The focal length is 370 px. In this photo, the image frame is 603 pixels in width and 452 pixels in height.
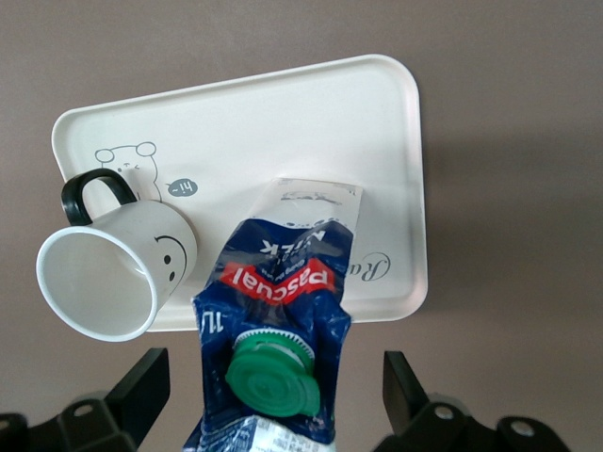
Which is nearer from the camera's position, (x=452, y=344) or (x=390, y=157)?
(x=390, y=157)

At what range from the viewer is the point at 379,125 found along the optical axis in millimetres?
278

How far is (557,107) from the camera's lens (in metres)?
0.26

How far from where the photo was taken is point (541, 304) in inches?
12.34

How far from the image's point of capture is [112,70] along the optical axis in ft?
0.96

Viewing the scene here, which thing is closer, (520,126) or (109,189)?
(520,126)

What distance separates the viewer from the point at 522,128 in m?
0.27

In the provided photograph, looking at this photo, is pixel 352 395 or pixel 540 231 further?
pixel 352 395

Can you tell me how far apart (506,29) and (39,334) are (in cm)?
53.7

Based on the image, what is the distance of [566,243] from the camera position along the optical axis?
292mm

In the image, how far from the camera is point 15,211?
0.36 metres

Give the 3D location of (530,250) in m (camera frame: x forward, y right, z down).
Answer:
(0.298, 0.187, 0.019)

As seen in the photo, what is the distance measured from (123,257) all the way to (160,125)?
13.1 centimetres

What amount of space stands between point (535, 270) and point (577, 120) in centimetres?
12.2

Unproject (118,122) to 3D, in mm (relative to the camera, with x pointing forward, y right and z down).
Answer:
(306, -157, -89)

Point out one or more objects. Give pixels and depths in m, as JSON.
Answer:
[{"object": "tray", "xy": [283, 123], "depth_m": 0.288}, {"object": "milk", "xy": [273, 311], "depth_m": 0.140}, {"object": "white smiley cup", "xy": [118, 268], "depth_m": 0.336}]

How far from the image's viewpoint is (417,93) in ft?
0.86

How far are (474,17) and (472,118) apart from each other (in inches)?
2.64
